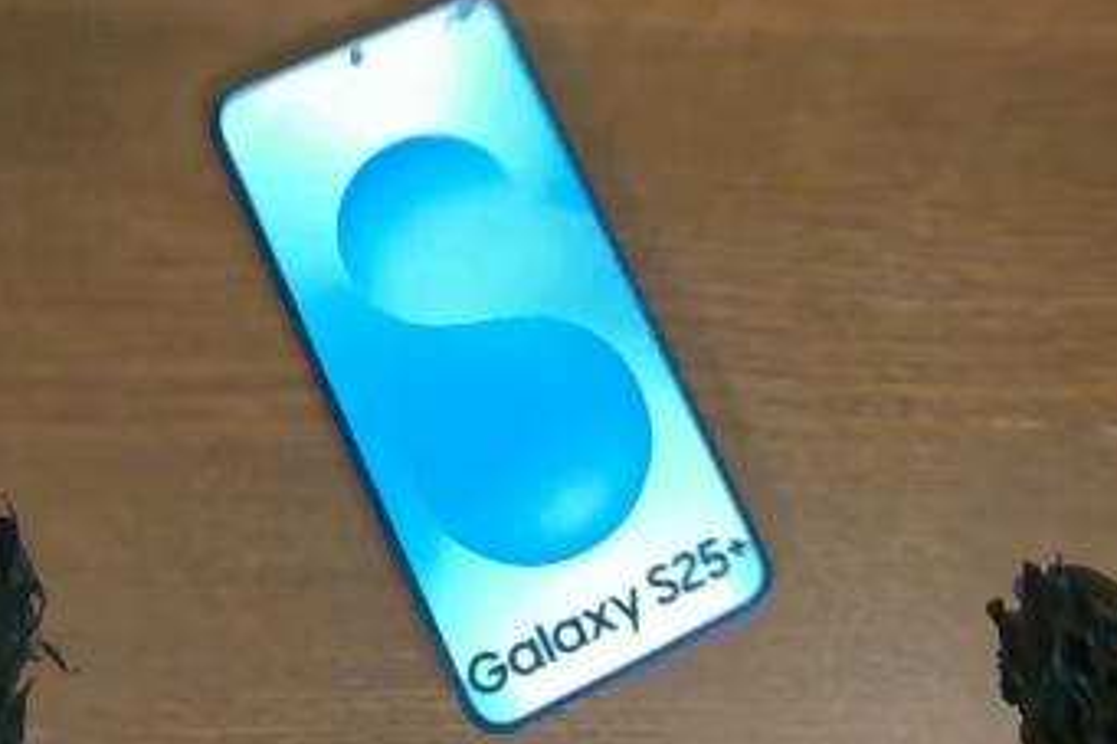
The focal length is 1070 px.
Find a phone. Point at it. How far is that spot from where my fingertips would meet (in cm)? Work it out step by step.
Where the fingertips would meet: pixel (531, 617), depth: about 9.5 cm
Phone: pixel (565, 519), depth: about 24.3 cm
Ahead = object depth - fingertip depth = 24.3 - 9.5 = 14.8 cm
Right of the fingertips: about 0.6 cm
Down from the fingertips: about 3.0 cm
Distance = sqrt(ahead^2 + right^2 + down^2) = sqrt(14.8^2 + 0.6^2 + 3.0^2) = 15.1 cm
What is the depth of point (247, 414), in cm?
25.1
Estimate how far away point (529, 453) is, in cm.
24.5
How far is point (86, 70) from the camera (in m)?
0.263
